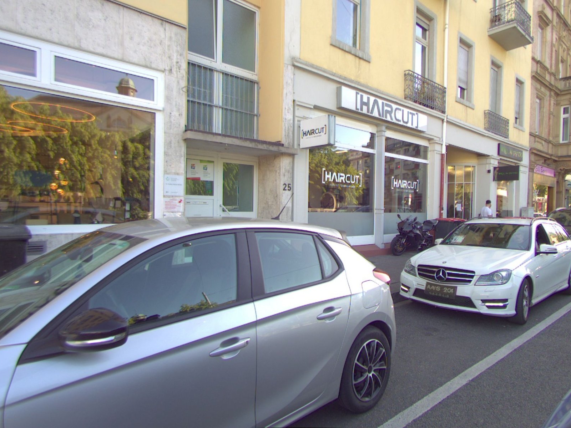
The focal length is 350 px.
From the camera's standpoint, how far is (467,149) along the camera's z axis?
14.9 m

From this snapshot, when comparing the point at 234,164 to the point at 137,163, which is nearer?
the point at 137,163

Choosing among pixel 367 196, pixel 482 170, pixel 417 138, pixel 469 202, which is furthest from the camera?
pixel 469 202

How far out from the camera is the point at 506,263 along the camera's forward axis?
187 inches

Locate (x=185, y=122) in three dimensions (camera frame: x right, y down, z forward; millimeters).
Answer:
(-1765, -1562, 6345)

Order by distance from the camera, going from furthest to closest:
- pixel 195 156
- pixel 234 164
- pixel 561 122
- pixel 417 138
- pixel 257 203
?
1. pixel 561 122
2. pixel 417 138
3. pixel 234 164
4. pixel 257 203
5. pixel 195 156

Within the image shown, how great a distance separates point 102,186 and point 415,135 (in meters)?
9.48

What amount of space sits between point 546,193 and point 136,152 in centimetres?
2316

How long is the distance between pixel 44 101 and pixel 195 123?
233 cm

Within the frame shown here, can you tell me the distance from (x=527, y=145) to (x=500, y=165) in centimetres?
376

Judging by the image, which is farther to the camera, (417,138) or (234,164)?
(417,138)

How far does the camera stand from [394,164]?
14842 mm

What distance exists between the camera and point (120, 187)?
8546 millimetres

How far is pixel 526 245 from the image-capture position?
5.55 meters

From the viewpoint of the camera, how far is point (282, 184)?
773 cm

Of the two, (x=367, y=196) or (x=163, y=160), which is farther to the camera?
(x=367, y=196)

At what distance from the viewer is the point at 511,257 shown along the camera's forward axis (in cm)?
489

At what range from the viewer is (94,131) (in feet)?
35.1

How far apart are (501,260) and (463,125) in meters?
9.53

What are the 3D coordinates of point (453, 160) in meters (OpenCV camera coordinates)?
(7.34, -2.27, 15.15)

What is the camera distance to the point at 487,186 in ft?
48.9

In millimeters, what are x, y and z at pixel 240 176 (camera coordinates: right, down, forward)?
(-1141, -909, 9005)

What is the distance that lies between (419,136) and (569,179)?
17.3 metres
